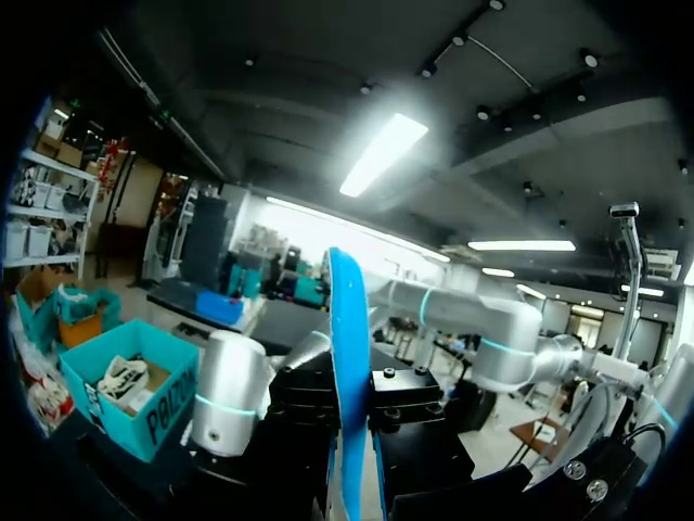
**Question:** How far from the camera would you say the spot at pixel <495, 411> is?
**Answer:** 207 cm

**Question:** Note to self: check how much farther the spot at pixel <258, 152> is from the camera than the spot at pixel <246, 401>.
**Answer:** 349 cm

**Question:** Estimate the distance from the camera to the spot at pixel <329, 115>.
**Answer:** 227 cm

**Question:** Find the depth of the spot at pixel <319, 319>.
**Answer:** 222 cm

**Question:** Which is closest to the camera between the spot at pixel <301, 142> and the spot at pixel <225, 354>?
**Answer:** the spot at pixel <225, 354>

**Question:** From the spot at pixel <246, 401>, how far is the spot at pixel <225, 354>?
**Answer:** 7 cm

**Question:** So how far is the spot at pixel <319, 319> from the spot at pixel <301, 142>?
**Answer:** 264 cm

